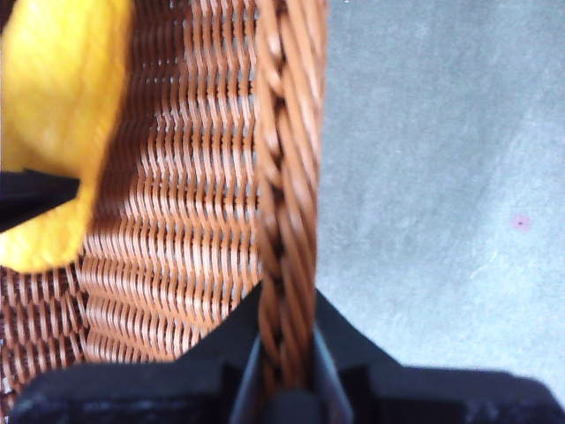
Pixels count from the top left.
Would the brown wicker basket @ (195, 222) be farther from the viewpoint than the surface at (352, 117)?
No
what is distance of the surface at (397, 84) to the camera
From the lens, the surface at (397, 84) is about 268 mm away.
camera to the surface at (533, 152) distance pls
The estimated depth of the surface at (533, 152) from the camera is 252 mm.
